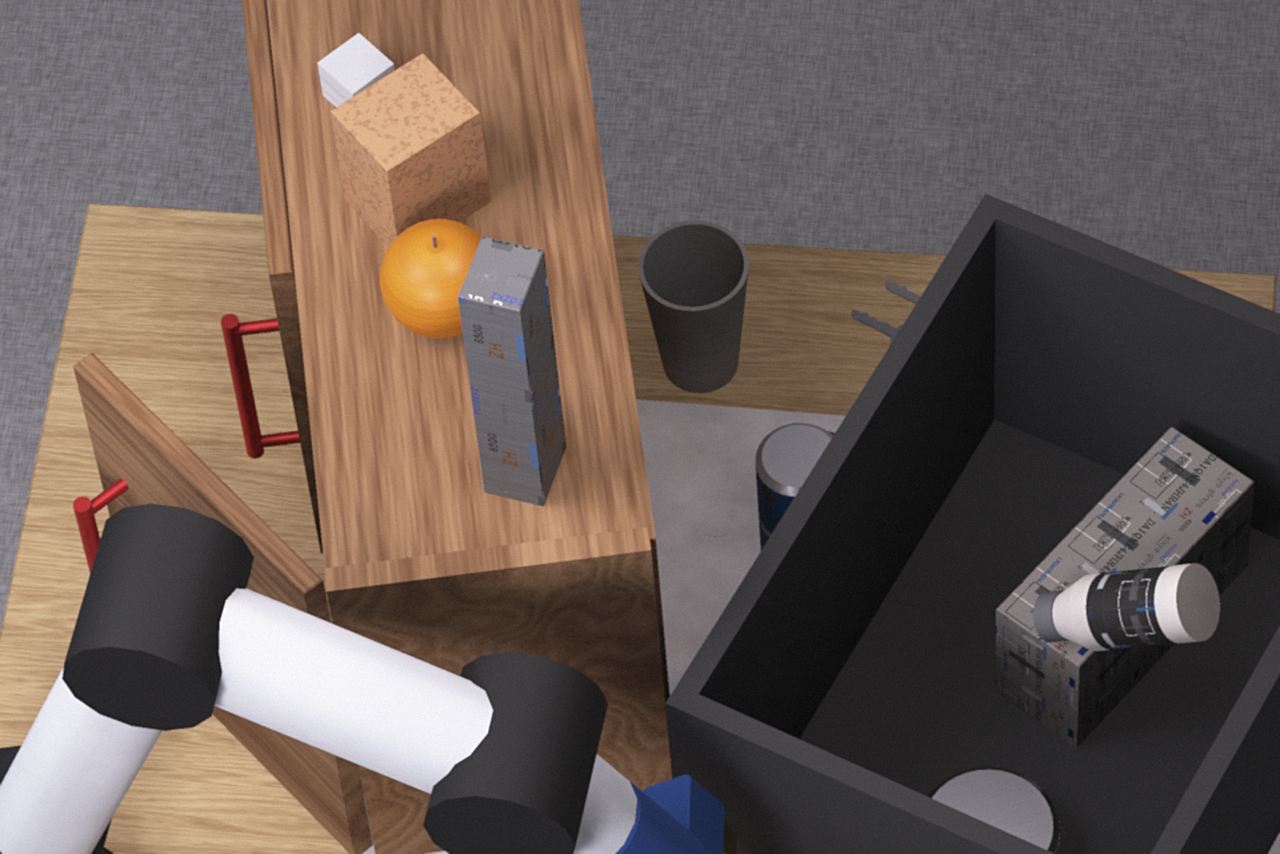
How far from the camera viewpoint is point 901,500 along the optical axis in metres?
3.320

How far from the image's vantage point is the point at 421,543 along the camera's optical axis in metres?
3.054

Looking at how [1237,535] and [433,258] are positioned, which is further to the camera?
[1237,535]

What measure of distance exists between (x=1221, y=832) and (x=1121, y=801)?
0.608 ft

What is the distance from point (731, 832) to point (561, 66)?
1.542ft

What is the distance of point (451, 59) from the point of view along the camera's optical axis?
10.638 feet

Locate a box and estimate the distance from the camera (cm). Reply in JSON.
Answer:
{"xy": [512, 370], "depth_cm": 295.4}

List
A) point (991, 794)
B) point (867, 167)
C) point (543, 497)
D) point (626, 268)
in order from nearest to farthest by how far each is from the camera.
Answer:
1. point (543, 497)
2. point (991, 794)
3. point (626, 268)
4. point (867, 167)

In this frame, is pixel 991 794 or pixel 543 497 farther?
pixel 991 794

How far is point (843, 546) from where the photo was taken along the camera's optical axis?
3244 millimetres

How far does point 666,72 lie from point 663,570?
1.108 metres

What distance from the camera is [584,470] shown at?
3.075m

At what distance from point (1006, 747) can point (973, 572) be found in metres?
0.127

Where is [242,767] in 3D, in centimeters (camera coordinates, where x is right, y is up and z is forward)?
(-24.3, -20.8, 333.6)

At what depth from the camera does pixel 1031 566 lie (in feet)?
11.098

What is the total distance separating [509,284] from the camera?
2.912 metres

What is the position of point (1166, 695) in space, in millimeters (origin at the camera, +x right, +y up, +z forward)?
(321, -164, 3326)

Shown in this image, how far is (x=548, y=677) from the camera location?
2950mm
